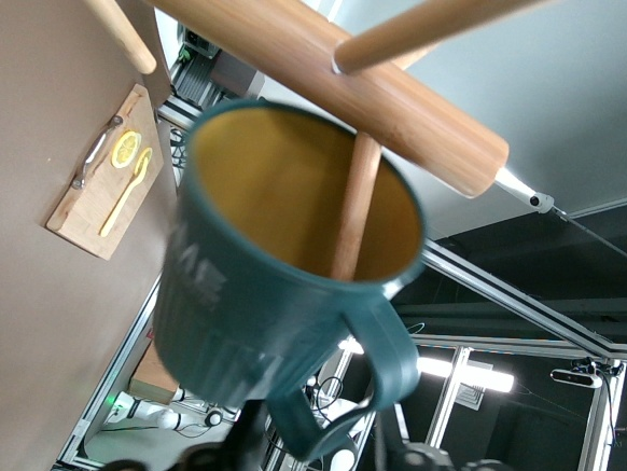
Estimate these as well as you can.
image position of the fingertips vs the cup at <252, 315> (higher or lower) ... lower
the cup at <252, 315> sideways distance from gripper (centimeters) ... 1.7 to the left
